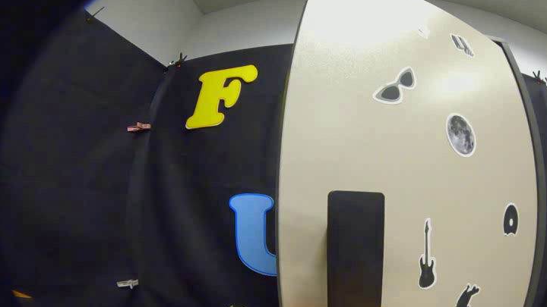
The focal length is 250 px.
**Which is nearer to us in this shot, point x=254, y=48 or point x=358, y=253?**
point x=358, y=253

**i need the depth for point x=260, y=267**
about 76.8 centimeters

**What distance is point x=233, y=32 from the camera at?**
about 120.5 centimeters

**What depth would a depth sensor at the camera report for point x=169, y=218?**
about 92.3 centimeters

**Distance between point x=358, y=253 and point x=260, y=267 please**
about 76.3 centimeters

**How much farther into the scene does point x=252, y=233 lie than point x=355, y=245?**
about 69.3 centimeters

